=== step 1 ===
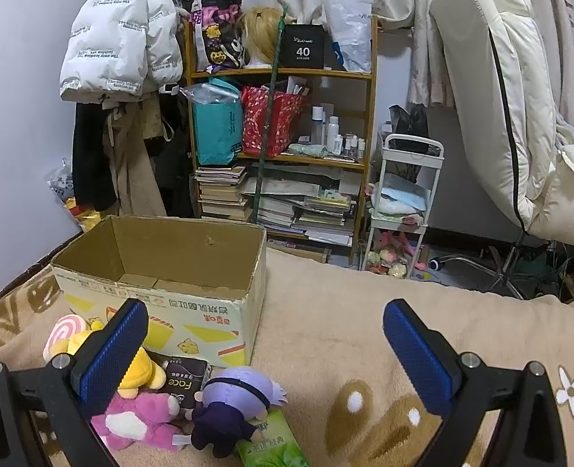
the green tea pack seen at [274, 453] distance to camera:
18.7 centimetres
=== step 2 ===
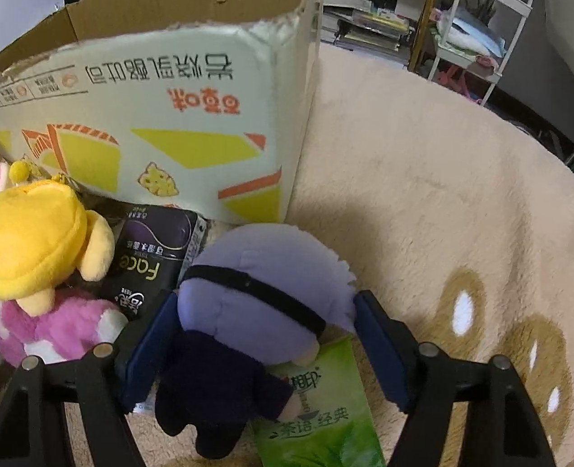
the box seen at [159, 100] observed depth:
8.1 centimetres
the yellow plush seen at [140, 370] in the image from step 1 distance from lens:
21.2 centimetres
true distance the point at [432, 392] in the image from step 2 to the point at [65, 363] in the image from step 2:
10.7 centimetres
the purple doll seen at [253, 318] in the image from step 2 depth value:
9.1 centimetres
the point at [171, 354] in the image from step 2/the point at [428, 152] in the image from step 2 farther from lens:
The point at [428, 152] in the image from step 2
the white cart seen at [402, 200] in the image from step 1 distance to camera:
86.6 centimetres
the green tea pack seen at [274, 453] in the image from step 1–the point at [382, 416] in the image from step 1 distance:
12.6 centimetres
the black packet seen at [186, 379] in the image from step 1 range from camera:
24.7 centimetres
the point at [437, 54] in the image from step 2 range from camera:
53.3 centimetres
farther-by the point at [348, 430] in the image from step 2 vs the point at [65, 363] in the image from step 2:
3.5 centimetres
